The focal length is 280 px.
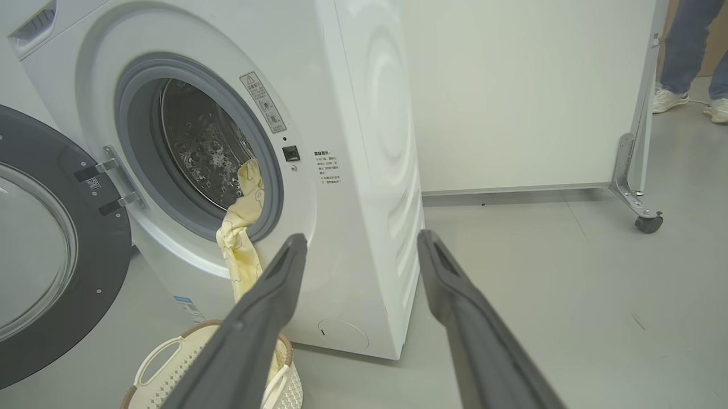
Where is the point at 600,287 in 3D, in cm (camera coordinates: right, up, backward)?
(56.6, -20.2, -64.8)

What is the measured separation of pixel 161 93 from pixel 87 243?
1.007ft

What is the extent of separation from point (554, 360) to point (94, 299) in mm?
895

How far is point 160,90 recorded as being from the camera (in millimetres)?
486

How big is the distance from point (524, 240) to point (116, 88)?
1023mm

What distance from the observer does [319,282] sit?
19.70 inches

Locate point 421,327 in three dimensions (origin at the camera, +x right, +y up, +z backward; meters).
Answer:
(0.134, -0.291, -0.647)

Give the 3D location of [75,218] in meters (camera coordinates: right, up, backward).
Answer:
(-0.507, -0.028, -0.467)

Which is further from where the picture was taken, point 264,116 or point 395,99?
point 395,99

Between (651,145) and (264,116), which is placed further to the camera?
(651,145)

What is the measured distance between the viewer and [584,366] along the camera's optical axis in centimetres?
50.9

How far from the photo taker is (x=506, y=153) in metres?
0.931

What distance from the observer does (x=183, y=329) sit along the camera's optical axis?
774mm

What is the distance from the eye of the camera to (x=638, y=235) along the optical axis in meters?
0.761

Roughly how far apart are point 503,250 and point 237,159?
76.1 centimetres

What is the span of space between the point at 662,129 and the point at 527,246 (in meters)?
1.104

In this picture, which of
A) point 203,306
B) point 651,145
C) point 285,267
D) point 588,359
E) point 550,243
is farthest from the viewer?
point 651,145

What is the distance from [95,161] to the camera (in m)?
0.496

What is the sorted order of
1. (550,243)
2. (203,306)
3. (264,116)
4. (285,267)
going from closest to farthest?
(285,267)
(264,116)
(203,306)
(550,243)

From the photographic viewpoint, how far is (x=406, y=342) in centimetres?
62.0

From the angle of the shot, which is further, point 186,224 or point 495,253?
point 495,253

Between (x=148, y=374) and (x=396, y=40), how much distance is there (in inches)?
39.67

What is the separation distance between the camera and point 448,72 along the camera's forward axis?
0.855 m
